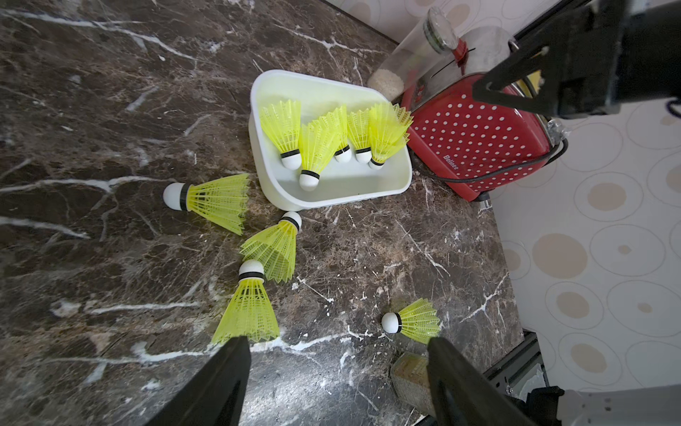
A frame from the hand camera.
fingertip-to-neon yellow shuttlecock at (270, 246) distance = 16.9 centimeters
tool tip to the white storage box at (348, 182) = 31.3 centimeters
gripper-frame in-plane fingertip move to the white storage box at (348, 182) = right: 1.9 centimeters / down: 4.7 centimeters
